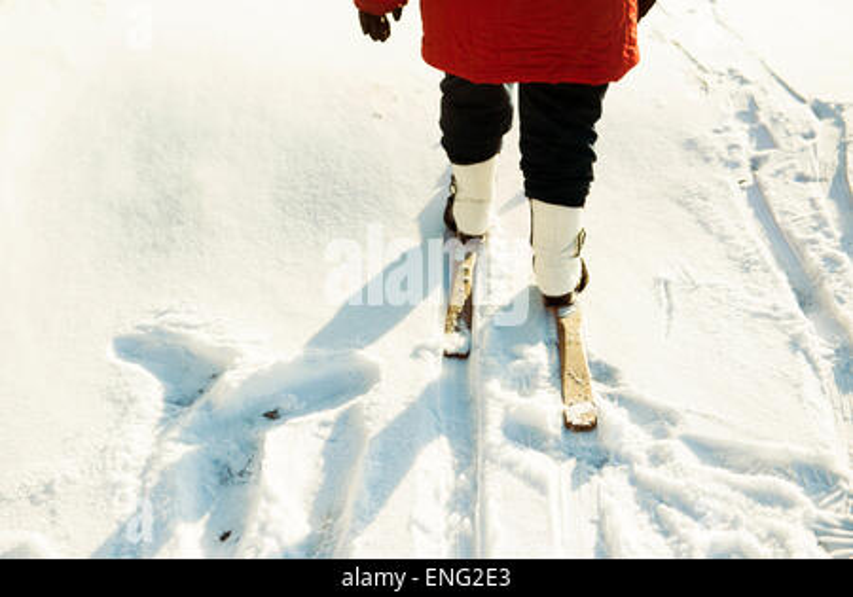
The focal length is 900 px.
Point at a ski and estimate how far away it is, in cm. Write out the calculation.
Location: (575, 372)
Endpoints: (567, 306), (582, 431)
Span in pixels = √((582 - 567)² + (431 - 306)²) = 126 px
True span ≈ 26.9 cm
Distance = focal length × true span / span in pixels = 900 × 26.9 / 126 = 192.1 cm
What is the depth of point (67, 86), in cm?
238.5
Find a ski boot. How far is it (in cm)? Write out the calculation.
Location: (558, 253)
Endpoints: (552, 205), (565, 306)
Span in pixels = √((565 - 552)² + (306 - 205)²) = 102 px
True span ≈ 22.2 cm
Distance = focal length × true span / span in pixels = 900 × 22.2 / 102 = 195.9 cm
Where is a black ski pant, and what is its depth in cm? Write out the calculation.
Location: (539, 131)
Endpoints: (442, 105), (594, 154)
Span in pixels = √((594 - 442)² + (154 - 105)²) = 160 px
True span ≈ 32.5 cm
Distance = focal length × true span / span in pixels = 900 × 32.5 / 160 = 182.8 cm
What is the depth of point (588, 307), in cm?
210.3
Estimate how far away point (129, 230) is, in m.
2.194
